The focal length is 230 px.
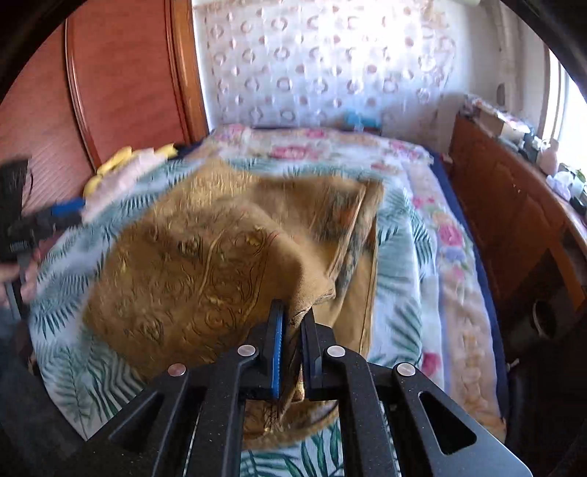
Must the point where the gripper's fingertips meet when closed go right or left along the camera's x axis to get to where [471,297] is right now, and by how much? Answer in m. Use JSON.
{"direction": "right", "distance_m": 0.501}

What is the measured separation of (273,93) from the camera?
1.77 meters

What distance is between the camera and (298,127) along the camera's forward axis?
77.58 inches

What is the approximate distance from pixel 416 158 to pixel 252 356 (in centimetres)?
140.6

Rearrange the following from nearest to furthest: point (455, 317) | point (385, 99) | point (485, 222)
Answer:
point (455, 317) → point (485, 222) → point (385, 99)

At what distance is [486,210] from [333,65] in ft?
5.39

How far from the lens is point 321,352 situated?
80 mm

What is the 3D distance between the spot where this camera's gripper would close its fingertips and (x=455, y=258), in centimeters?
70.7

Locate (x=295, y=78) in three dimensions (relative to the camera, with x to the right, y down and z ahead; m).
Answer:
(0.031, -1.541, 1.619)

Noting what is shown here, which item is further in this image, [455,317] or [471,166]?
[471,166]

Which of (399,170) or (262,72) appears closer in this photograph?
(399,170)

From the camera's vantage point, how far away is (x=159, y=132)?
1.02 m

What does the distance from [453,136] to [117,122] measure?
241.0 centimetres

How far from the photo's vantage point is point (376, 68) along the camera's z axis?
1365 millimetres

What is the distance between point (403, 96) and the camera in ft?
4.79

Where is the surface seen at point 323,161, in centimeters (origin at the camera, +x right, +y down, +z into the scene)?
(15.9, -44.5, 107.1)

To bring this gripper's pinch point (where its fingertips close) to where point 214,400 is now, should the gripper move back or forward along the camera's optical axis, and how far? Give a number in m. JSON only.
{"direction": "back", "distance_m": 0.076}

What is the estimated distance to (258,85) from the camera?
5.674 feet

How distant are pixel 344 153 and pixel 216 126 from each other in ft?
5.58

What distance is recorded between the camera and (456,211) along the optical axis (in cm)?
80.9

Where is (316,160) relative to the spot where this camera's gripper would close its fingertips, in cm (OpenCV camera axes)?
(12.4, -49.0, 95.1)

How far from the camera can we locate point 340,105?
1719mm

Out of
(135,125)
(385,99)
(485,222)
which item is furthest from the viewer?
(385,99)

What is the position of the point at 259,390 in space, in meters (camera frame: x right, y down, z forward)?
(-0.010, 0.044, 0.063)

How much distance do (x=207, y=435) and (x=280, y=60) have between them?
7.471 feet

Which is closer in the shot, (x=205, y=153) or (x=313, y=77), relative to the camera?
(x=205, y=153)

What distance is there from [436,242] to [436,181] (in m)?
0.51
